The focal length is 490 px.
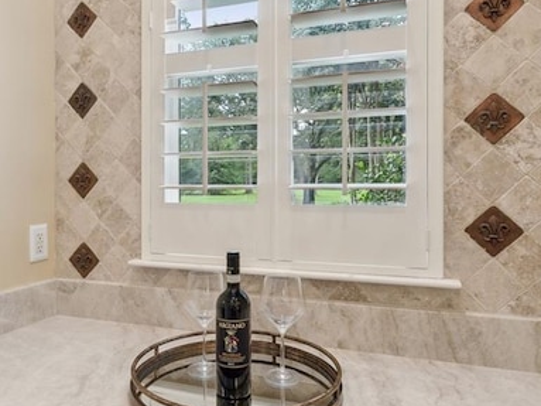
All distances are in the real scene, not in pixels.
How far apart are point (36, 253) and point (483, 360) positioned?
133cm

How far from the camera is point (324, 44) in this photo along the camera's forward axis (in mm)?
1336

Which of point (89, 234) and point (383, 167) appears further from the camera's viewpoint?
point (89, 234)

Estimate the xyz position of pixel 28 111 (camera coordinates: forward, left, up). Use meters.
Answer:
(1.50, 0.78, 0.30)

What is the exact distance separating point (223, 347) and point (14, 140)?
95 cm

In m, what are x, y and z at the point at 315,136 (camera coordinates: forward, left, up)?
(1.35, -0.12, 0.18)

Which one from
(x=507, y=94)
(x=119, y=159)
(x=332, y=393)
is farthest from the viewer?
(x=119, y=159)

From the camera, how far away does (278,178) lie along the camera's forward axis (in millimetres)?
1386

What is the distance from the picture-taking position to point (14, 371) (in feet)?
3.68

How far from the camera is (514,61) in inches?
48.3

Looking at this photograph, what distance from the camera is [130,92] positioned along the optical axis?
5.02ft

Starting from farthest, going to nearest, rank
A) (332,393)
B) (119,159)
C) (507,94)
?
(119,159) → (507,94) → (332,393)

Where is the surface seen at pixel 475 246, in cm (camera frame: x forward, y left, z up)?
(127, -50, -11)

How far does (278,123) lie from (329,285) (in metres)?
0.47

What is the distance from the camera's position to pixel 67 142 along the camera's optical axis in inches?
63.3

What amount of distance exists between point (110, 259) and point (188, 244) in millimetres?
293

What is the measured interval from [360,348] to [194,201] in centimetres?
62

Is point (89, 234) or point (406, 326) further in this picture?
point (89, 234)

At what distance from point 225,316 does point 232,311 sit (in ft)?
0.06

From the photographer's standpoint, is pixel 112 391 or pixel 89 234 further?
pixel 89 234

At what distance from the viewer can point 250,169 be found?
4.65ft

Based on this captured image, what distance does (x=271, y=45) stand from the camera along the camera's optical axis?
137 cm

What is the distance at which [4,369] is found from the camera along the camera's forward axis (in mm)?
1129
